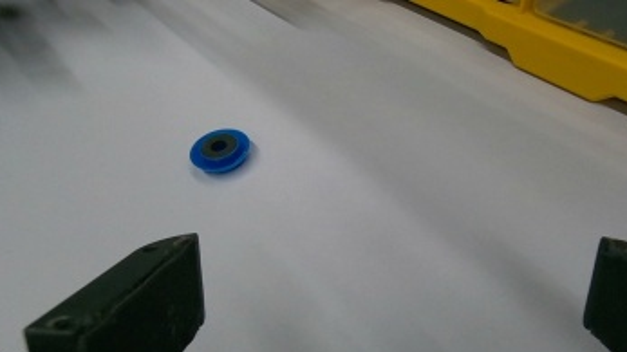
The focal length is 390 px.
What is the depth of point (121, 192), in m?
0.188
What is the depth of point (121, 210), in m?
0.181
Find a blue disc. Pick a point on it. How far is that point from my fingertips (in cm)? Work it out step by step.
Where the fingertips would meet: pixel (384, 239), depth ~ 11.2 cm
Blue disc: pixel (219, 150), depth ~ 19.5 cm
Ahead = object depth - fingertip depth = 19.5 - 11.2 = 8.3 cm
Right of the fingertips ~ -7.5 cm
Down from the fingertips ~ -3.9 cm
Straight-line distance = sqrt(ahead**2 + right**2 + down**2) = sqrt(8.3**2 + (-7.5)**2 + (-3.9)**2) = 11.8 cm
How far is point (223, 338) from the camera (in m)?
0.141
